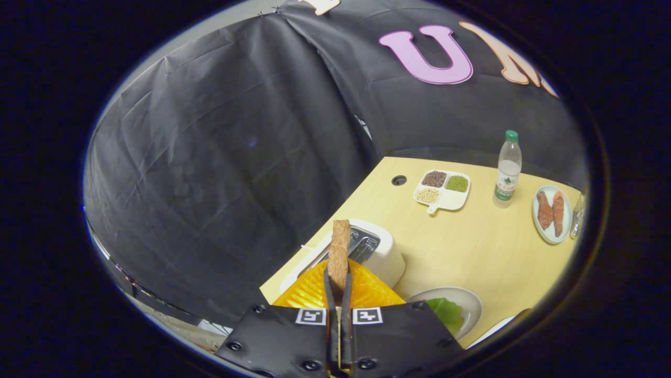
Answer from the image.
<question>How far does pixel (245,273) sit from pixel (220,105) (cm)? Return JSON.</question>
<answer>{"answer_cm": 85.0}</answer>
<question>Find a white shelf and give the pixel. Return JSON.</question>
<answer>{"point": null}</answer>
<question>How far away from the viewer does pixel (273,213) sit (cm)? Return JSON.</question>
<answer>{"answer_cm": 69.6}</answer>
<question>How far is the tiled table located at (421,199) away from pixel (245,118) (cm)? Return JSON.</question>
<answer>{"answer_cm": null}</answer>
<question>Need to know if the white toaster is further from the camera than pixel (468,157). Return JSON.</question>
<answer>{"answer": false}</answer>
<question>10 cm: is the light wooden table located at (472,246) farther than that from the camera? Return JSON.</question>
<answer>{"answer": true}</answer>
